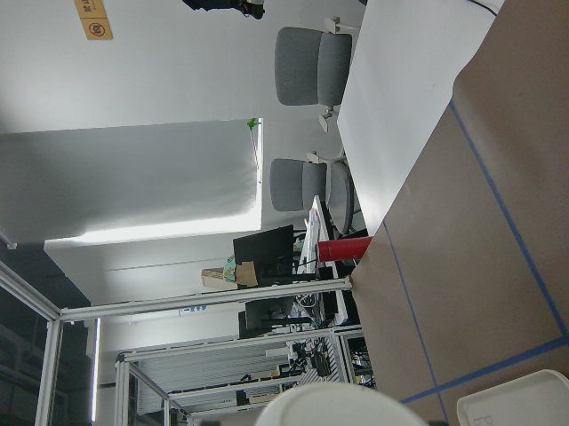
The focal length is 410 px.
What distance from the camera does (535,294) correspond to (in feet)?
1.75

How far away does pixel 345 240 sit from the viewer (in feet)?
4.13

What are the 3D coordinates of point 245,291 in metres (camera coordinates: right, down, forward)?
(-0.124, 0.251, 1.289)

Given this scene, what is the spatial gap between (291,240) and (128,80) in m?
1.65

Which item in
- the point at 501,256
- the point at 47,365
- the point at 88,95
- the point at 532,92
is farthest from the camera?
the point at 88,95

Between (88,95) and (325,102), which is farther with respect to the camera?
(88,95)

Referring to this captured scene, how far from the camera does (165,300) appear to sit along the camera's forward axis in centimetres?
126.8

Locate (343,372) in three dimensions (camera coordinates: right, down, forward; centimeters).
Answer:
(25.1, 69.6, 177.6)

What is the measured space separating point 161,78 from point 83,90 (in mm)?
536

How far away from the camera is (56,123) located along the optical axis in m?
3.01

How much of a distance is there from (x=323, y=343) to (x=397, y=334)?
1064 millimetres

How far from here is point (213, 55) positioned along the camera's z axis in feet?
9.02

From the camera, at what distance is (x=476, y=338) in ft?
2.23

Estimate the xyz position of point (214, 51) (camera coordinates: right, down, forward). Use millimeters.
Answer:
(-470, -1064, 2731)

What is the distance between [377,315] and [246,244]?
3.546 ft

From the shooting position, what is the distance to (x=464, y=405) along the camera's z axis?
722 millimetres

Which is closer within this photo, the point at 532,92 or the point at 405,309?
the point at 532,92

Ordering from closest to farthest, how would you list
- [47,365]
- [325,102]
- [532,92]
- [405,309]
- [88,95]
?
[532,92] → [405,309] → [47,365] → [325,102] → [88,95]

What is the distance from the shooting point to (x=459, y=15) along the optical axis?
2.669 feet

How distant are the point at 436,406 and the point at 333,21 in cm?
188.8

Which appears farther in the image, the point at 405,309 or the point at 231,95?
the point at 231,95

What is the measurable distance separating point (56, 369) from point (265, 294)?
0.63 metres

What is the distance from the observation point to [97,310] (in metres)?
1.22
